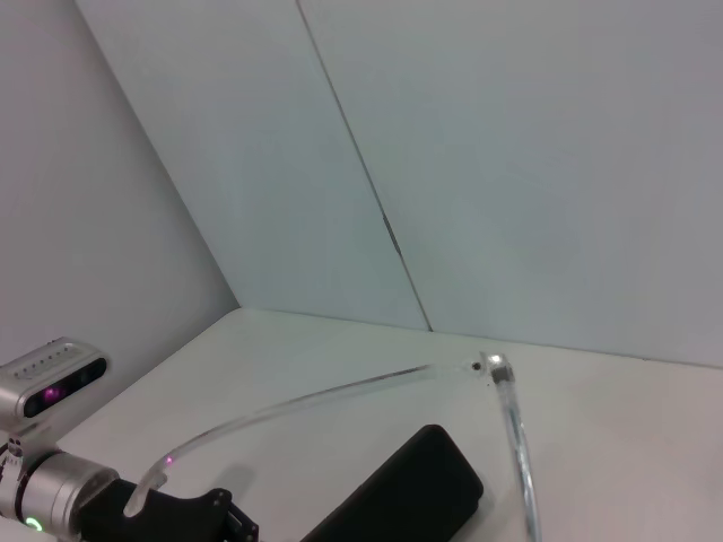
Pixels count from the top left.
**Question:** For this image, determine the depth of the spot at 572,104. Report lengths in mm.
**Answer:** 521mm

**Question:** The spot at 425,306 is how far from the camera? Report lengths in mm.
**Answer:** 781mm

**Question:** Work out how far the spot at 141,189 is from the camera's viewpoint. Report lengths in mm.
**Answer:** 983mm

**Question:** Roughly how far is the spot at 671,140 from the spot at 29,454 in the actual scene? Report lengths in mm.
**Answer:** 493mm

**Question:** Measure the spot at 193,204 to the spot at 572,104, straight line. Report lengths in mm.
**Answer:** 631mm

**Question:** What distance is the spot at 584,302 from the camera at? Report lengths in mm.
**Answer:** 626mm

